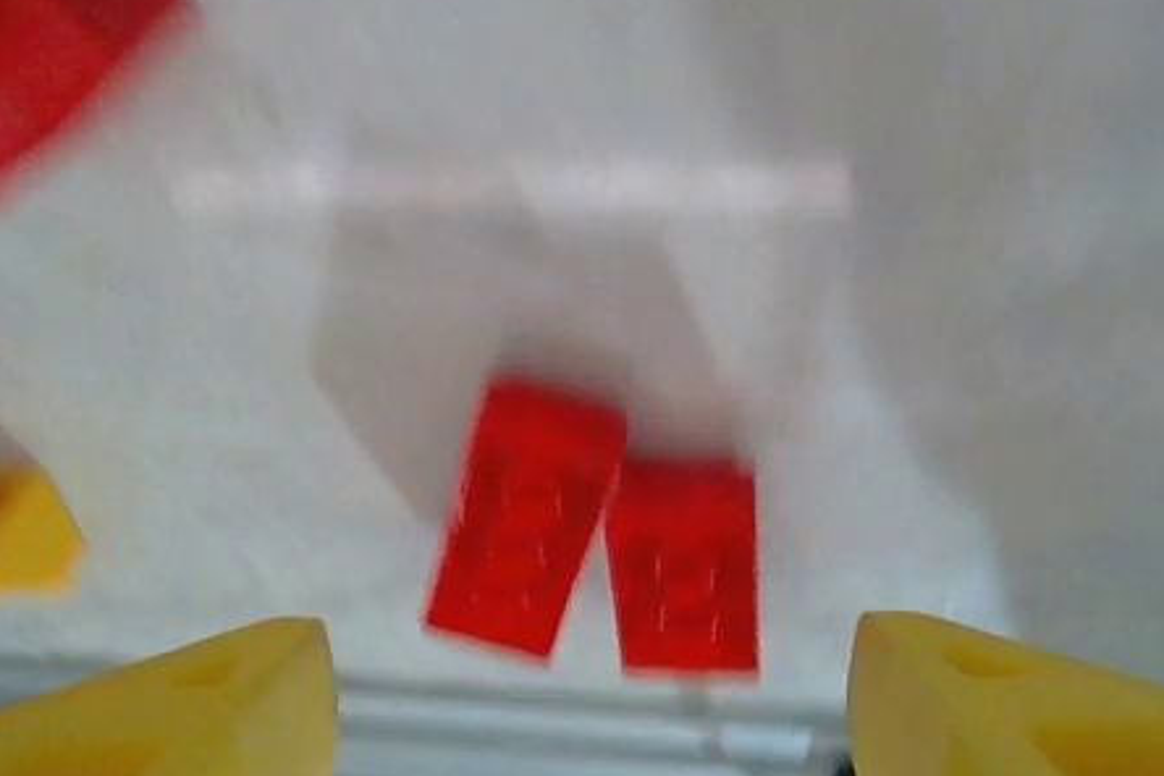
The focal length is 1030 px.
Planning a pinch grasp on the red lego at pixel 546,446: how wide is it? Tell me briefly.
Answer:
The red lego at pixel 546,446 measures 29 mm across.
